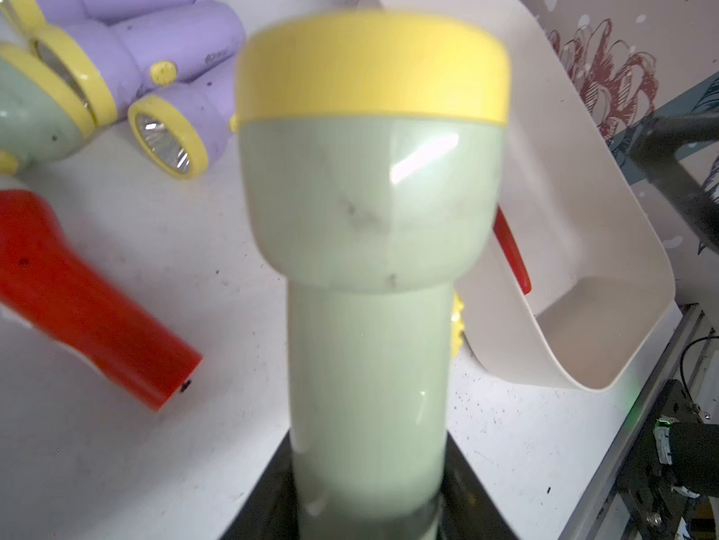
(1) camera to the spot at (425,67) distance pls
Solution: Somewhere near 42 mm.
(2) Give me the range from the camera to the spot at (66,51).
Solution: It's about 150 mm away.
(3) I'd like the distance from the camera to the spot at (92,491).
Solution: Around 143 mm.
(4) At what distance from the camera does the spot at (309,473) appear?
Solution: Depth: 64 mm.
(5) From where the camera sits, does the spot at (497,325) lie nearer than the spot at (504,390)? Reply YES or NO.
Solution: YES
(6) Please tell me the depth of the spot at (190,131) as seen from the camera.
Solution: Looks like 168 mm.
